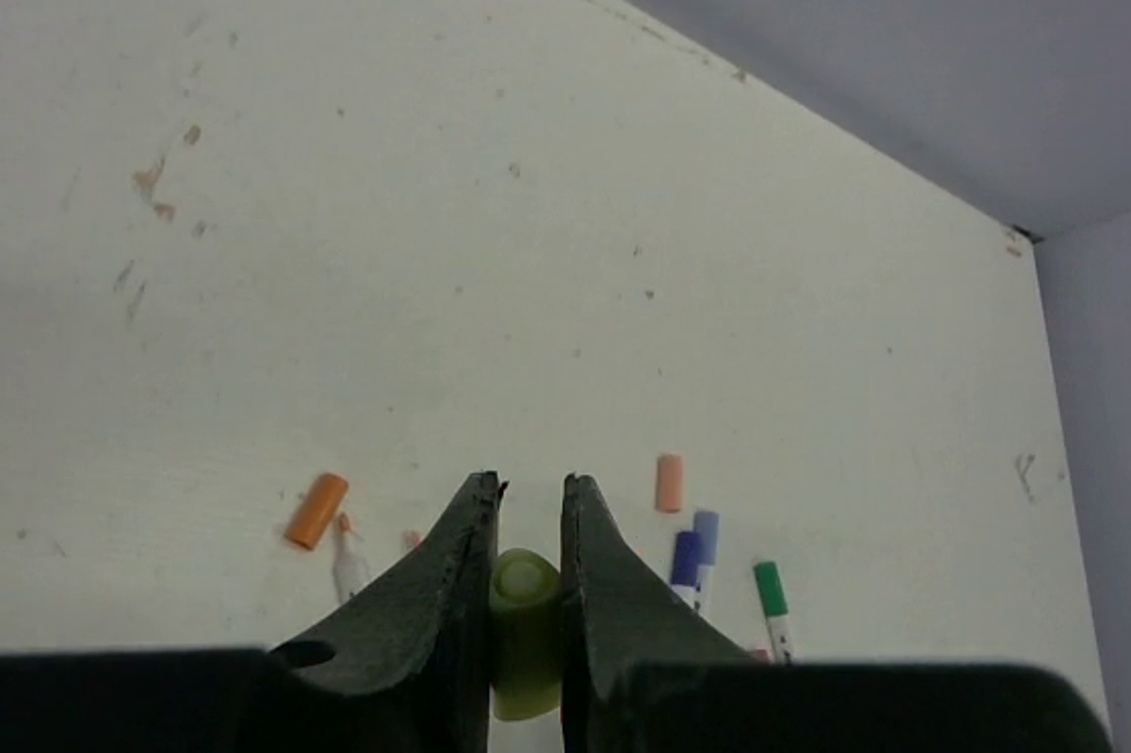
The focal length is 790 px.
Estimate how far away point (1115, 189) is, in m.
0.777
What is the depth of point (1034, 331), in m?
0.787
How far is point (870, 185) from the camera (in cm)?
66.3
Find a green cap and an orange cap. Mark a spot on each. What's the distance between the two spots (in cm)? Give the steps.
Green cap: at (768, 573), depth ≈ 46.9 cm
Orange cap: at (325, 496), depth ≈ 32.5 cm
Difference in the image plane ≈ 22.6 cm
Depth difference = 46.9 − 32.5 = 14.4 cm
Straight-line distance = √(difference in the image plane² + depth difference²) = √(22.6² + 14.4²) = 26.8 cm
